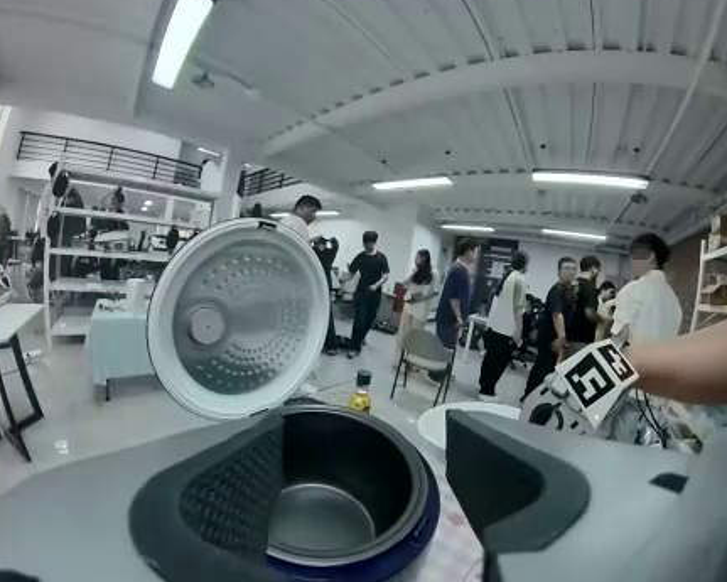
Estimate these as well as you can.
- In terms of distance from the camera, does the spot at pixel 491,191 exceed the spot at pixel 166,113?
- Yes
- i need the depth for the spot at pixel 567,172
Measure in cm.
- 215 cm
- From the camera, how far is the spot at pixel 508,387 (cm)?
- 295 cm
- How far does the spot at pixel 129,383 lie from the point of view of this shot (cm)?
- 159 cm
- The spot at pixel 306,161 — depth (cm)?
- 382 cm
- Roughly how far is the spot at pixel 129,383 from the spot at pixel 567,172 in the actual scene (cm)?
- 460 cm
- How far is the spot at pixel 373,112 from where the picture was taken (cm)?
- 220 cm
